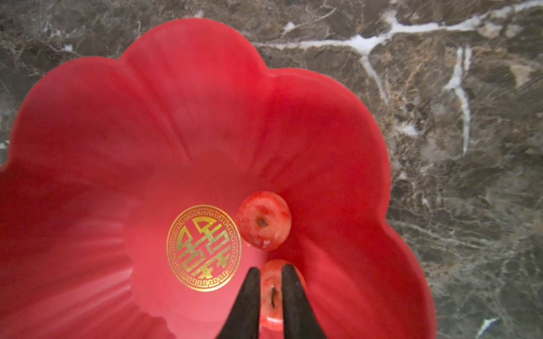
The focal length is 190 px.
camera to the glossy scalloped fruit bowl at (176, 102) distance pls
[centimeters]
Approximately 13.0 centimeters.
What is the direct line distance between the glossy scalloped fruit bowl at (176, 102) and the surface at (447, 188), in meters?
Approximately 0.194 meters.
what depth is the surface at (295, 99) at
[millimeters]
Close to 102 millimeters.
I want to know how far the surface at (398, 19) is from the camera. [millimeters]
Roughly 141 millimeters.
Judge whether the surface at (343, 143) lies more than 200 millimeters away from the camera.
nope
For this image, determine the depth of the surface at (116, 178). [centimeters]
It's roughly 14.6 centimeters from the lens.
